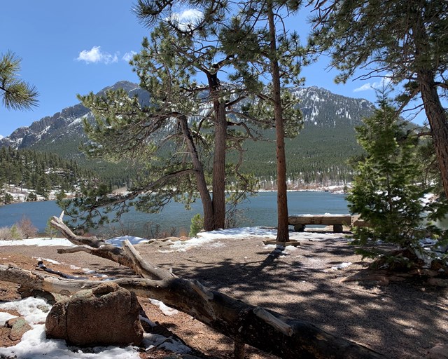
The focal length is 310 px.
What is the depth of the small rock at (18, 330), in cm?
246.9
